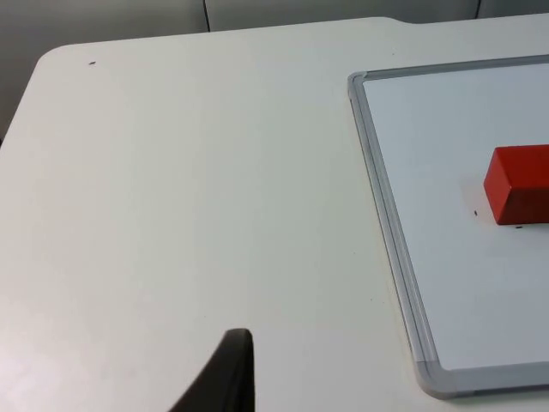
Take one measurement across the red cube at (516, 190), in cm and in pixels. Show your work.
True size ≈ 6.8 cm
Edges: (516, 146), (516, 224)
Apparent size = 224 - 146 = 78 px
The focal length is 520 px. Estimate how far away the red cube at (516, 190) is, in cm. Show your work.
Distance from the camera = focal length · true size / apparent size = 520 · 6.8 / 78 = 45.3 cm
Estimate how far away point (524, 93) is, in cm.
59.4
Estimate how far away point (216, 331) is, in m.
0.43
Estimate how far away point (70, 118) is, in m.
0.62
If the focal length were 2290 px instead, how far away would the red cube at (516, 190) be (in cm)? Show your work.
Distance from the camera = focal length · true size / apparent size = 2290 · 6.8 / 78 = 199.6 cm
